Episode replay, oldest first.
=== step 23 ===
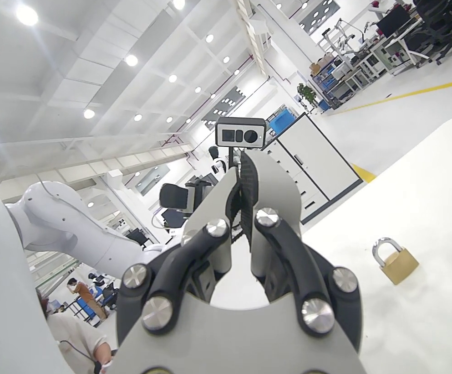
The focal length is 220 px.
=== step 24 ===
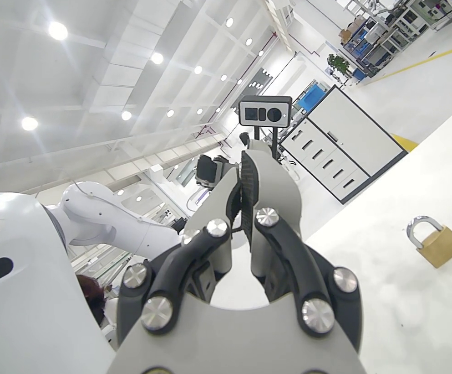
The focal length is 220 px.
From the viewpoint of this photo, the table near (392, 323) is 0.25 metres away.
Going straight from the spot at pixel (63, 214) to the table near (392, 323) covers 0.60 metres.
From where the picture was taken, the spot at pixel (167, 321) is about 0.07 metres away.
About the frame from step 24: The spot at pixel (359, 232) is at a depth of 0.42 metres.
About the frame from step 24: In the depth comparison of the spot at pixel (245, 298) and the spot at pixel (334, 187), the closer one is the spot at pixel (245, 298).
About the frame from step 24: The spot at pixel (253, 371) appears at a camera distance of 0.06 metres.
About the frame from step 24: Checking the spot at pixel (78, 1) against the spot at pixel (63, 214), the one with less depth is the spot at pixel (63, 214).
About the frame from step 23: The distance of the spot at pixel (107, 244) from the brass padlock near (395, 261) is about 0.55 metres.
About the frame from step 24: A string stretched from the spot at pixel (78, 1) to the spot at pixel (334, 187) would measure 4.06 metres.
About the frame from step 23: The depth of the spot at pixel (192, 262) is 0.09 metres.
